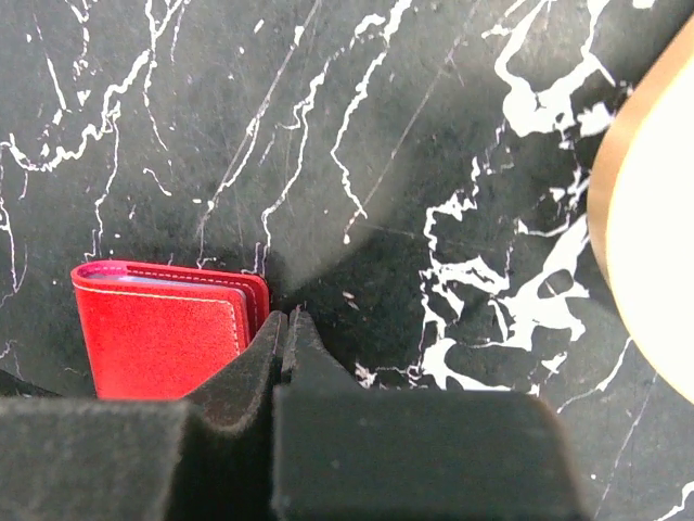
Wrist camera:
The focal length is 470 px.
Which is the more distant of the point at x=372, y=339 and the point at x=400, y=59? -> point at x=372, y=339
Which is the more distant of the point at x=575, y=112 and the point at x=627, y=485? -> point at x=627, y=485
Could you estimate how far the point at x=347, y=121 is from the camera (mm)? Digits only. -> 132
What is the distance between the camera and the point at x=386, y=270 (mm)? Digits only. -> 141
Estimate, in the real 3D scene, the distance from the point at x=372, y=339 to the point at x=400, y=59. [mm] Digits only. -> 81
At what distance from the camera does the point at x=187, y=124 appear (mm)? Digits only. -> 148
